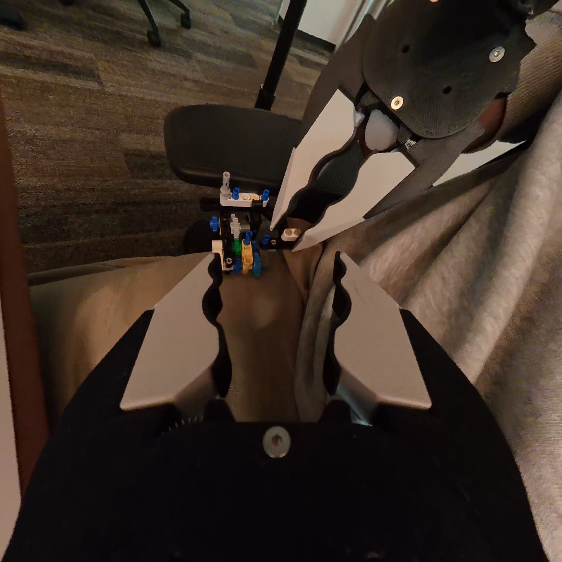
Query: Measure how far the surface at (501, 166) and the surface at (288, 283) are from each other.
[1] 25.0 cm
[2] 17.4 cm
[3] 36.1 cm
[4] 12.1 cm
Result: 2
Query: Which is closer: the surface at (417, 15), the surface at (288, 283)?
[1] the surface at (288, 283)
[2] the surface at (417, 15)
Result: 2
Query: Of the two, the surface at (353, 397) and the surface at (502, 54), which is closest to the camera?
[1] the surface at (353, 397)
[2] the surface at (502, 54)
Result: 1
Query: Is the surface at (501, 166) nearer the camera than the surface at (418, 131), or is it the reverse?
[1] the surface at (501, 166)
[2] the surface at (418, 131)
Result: 2
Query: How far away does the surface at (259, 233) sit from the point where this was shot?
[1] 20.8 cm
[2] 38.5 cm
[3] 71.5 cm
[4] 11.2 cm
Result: 1
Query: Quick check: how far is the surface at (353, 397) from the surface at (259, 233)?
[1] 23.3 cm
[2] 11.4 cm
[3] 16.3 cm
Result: 3
